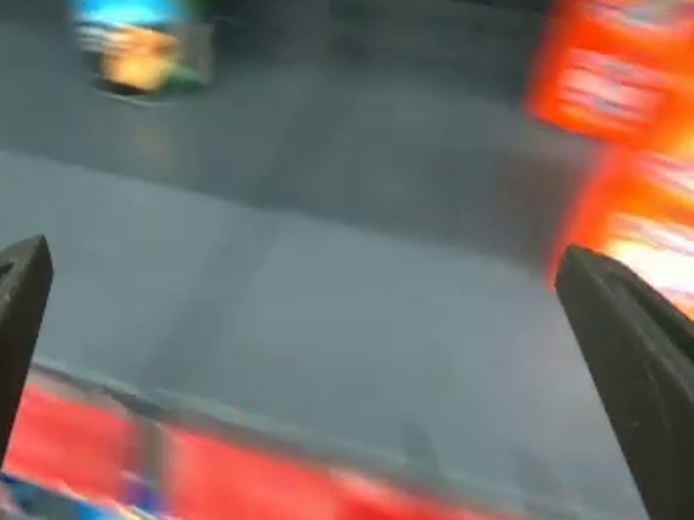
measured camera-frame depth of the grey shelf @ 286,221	31.1 cm.
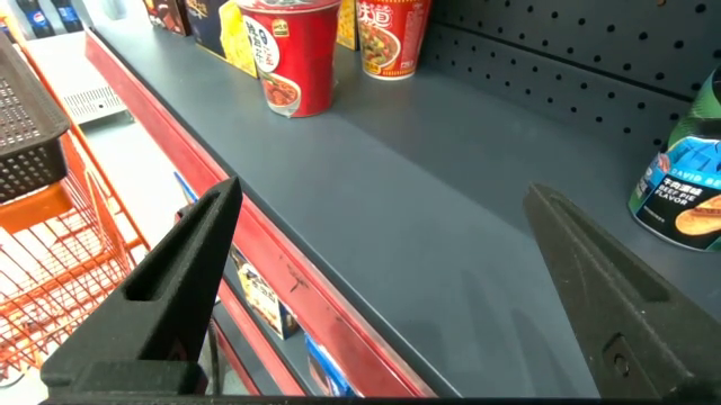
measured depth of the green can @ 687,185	23.4 cm.
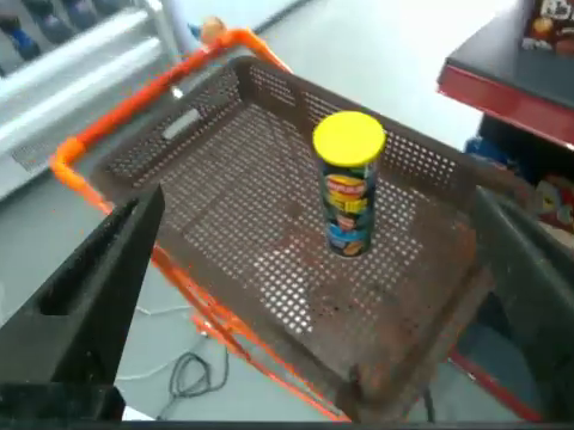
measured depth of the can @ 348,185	42.3 cm.
